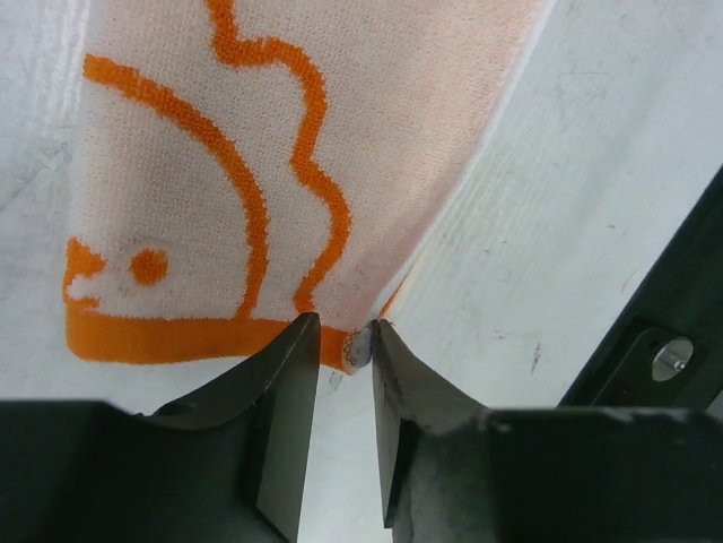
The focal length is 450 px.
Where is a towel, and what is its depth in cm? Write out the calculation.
Location: (275, 149)
Endpoints: (71, 170), (456, 186)
Size in the image = √((456 − 71)² + (186 − 170)²) = 385 px
Real size ≈ 12.5 cm
Distance from the camera = focal length × real size ÷ size in the image = 450 × 12.5 ÷ 385 = 14.6 cm
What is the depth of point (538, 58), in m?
0.157
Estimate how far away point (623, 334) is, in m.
0.239
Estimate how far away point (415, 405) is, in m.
0.076
